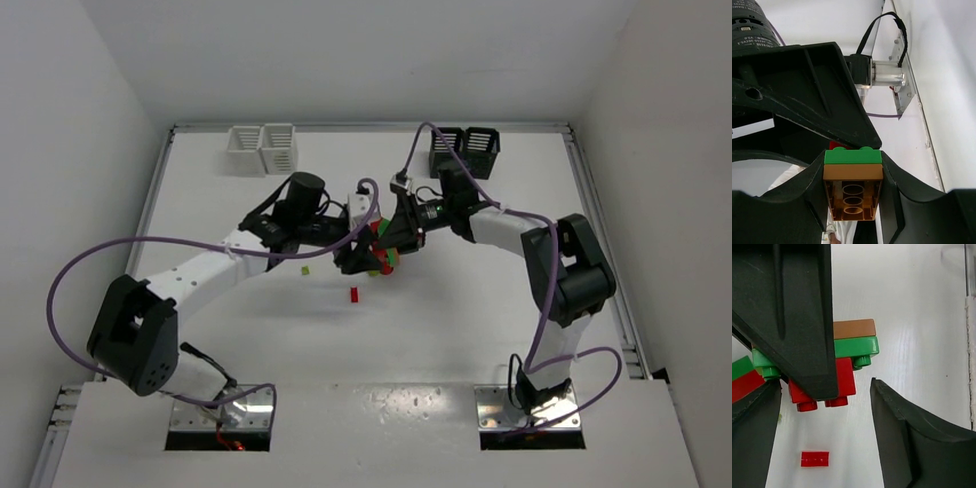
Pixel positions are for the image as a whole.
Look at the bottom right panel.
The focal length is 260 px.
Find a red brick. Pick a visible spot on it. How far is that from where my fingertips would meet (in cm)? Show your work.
Where the fingertips would meet: pixel (824, 385), depth ≈ 14.9 cm
Red brick: pixel (815, 459), depth ≈ 28.9 cm
Ahead = object depth - fingertip depth = 28.9 - 14.9 = 14.0 cm
Right of the fingertips ≈ -1.7 cm
Down from the fingertips ≈ 10.0 cm
Distance = √(ahead² + right² + down²) = √(14.0² + (-1.7)² + 10.0²) = 17.3 cm
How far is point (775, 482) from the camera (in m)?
0.288
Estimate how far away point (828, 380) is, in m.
0.120
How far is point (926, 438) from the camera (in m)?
0.063
